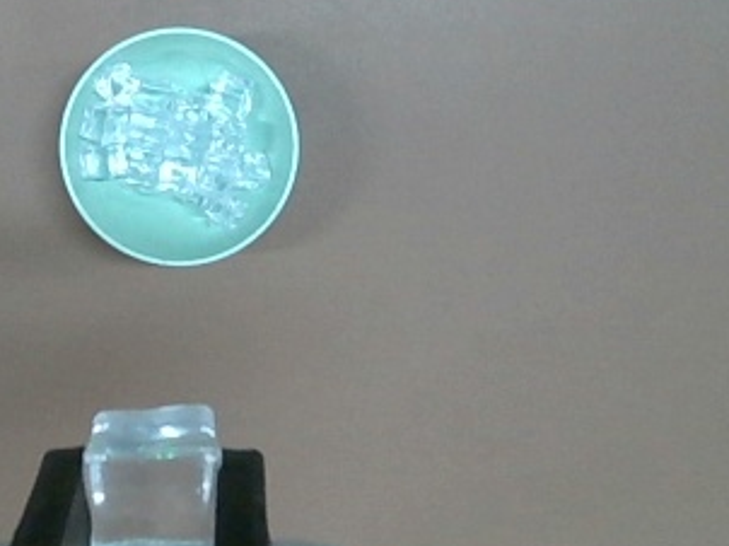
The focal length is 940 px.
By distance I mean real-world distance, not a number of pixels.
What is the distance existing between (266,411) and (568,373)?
19.5cm

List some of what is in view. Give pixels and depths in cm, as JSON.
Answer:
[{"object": "pale green bowl", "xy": [85, 170], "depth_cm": 52.5}]

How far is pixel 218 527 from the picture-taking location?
5.33 inches

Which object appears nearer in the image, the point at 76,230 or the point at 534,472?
the point at 76,230

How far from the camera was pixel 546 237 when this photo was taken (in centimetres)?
61.5

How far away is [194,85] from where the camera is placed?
54.7 cm

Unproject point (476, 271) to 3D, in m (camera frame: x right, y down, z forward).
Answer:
(0.068, -0.002, 0.612)

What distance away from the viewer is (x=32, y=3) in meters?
0.530

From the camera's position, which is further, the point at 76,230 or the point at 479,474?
the point at 479,474

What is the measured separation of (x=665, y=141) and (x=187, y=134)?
299mm

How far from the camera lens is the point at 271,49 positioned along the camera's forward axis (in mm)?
561

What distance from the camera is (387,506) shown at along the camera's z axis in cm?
63.7

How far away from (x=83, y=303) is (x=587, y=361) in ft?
1.063

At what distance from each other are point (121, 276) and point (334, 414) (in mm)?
162

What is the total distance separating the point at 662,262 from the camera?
631 mm

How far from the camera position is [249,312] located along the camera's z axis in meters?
0.594

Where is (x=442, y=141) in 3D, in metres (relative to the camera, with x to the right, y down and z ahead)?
(0.047, -0.083, 0.591)
